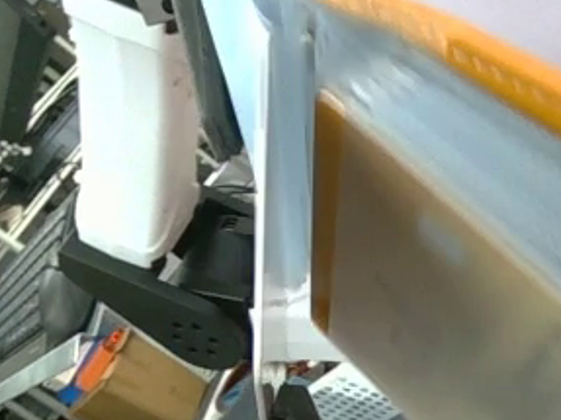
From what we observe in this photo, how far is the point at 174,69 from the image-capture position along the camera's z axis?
1.294 feet

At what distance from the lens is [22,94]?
73.6 cm

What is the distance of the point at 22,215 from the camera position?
14.690ft

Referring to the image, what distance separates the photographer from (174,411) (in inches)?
167.58

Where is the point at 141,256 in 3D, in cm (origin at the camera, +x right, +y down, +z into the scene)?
(-7.7, 2.7, 47.2)

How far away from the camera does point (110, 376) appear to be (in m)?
4.16

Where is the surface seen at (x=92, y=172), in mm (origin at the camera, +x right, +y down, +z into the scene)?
(-97, -18, 445)

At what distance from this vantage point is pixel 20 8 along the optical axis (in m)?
0.60

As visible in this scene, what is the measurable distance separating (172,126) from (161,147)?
12mm

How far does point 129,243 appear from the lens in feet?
1.53

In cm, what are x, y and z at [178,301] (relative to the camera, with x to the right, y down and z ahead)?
(-5.7, 5.3, 47.8)

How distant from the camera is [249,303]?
0.49 metres

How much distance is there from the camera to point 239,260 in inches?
19.84
